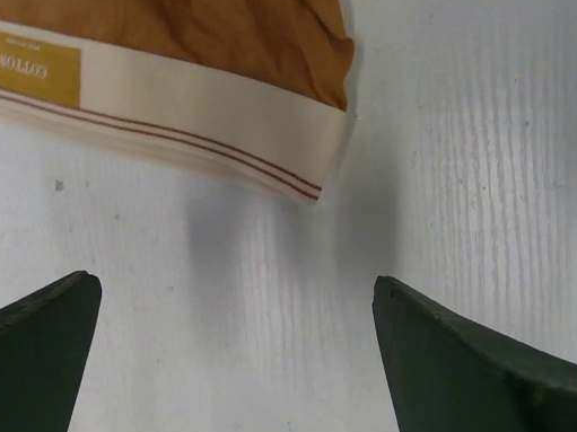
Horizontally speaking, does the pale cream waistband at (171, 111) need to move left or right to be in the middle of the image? Right.
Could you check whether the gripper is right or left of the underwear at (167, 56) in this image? Right.
